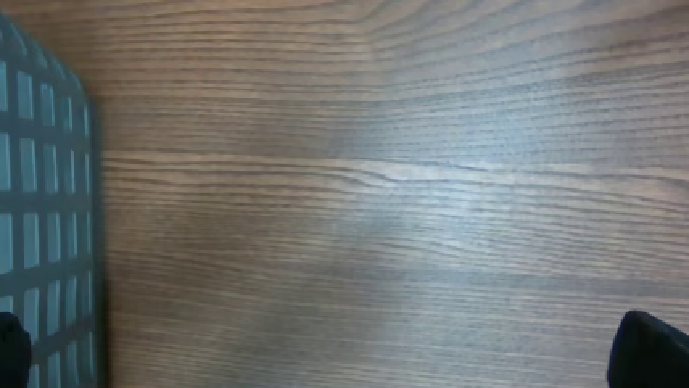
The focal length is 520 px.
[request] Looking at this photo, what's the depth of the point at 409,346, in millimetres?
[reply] 356 millimetres
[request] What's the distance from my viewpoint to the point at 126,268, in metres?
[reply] 0.36 metres
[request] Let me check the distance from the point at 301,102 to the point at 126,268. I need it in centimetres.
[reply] 17 centimetres
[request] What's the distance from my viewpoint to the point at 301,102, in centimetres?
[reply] 36 centimetres
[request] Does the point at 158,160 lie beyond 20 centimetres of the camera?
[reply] Yes
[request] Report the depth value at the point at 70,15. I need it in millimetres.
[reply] 364 millimetres
